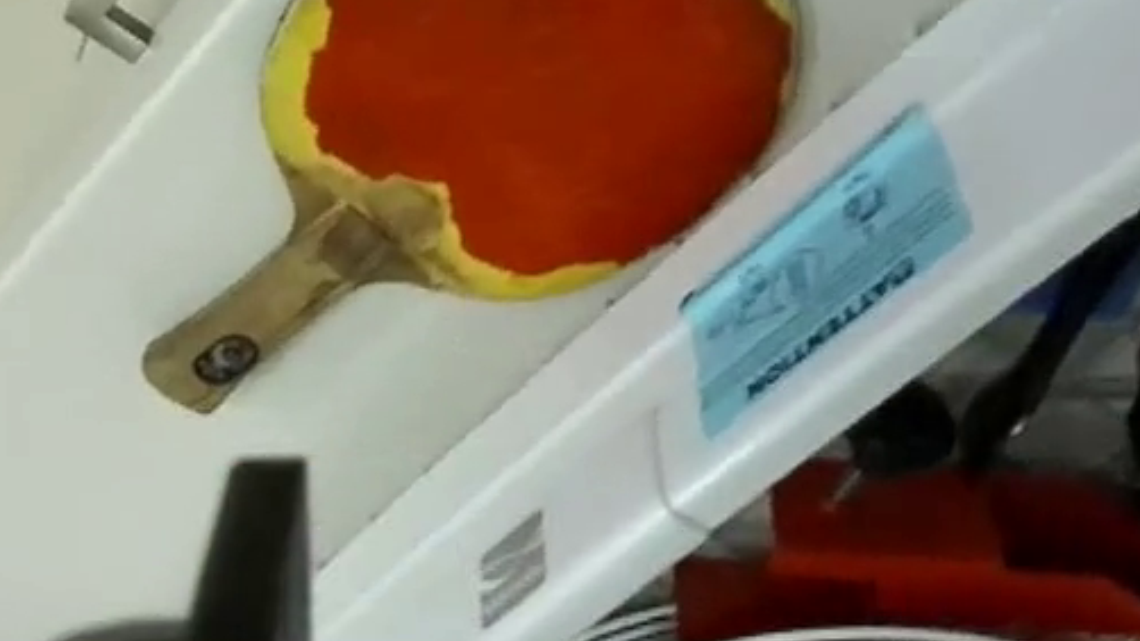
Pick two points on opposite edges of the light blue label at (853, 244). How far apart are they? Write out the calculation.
True size ≈ 10.5 cm
Edges: (693, 382), (952, 160)
Size in the image = √((952 - 693)² + (382 - 160)²) = 341 px
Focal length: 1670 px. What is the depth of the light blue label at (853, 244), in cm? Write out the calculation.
Distance from the camera = focal length × true size / size in the image = 1670 × 10.5 / 341 = 51.4 cm
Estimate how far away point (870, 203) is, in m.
0.49
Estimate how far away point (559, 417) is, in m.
0.58
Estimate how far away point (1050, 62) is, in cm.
45.7
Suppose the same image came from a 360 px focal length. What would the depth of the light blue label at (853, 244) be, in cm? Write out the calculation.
Distance from the camera = focal length × true size / size in the image = 360 × 10.5 / 341 = 11.1 cm
